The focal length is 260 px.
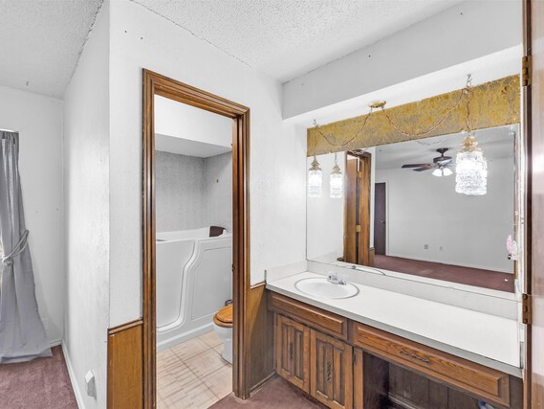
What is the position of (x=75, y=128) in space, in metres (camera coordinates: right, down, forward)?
(-1.53, -0.58, 1.95)

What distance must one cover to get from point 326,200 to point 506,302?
51.8 inches

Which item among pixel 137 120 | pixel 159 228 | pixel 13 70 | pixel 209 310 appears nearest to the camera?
pixel 137 120

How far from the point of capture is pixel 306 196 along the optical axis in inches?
93.3

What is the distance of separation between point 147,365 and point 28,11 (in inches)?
78.7

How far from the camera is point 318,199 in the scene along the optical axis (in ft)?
7.73

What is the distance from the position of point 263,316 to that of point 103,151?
1545 mm

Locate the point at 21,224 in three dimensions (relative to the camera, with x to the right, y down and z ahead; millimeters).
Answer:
(-2302, 185, 2295)

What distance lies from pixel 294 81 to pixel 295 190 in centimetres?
88

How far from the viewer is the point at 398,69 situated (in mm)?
1529

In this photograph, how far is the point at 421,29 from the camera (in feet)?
4.76

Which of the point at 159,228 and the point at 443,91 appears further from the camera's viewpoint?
the point at 159,228

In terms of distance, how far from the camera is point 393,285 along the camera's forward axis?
1.88 meters

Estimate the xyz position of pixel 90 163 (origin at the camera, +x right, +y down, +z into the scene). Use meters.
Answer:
(-1.09, -0.25, 1.51)

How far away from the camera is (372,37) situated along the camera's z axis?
1.58 m

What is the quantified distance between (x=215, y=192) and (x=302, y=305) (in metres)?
2.39

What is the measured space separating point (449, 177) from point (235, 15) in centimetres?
162

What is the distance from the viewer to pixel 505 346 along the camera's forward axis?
1.19 metres

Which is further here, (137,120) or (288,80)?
(288,80)

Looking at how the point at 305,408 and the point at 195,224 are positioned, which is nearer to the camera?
the point at 305,408

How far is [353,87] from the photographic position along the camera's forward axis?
173 centimetres

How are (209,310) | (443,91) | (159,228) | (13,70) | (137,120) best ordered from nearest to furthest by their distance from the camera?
(137,120) < (443,91) < (13,70) < (209,310) < (159,228)

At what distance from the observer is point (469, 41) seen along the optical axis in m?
1.30
